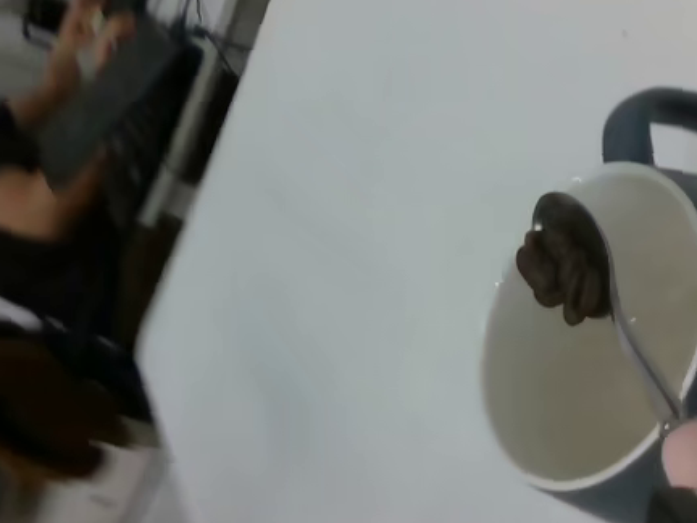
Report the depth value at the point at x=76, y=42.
73.7 inches
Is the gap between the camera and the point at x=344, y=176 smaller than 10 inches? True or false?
False
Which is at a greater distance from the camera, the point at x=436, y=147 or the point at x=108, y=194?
The point at x=108, y=194
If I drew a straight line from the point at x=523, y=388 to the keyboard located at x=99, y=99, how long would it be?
46.8 inches
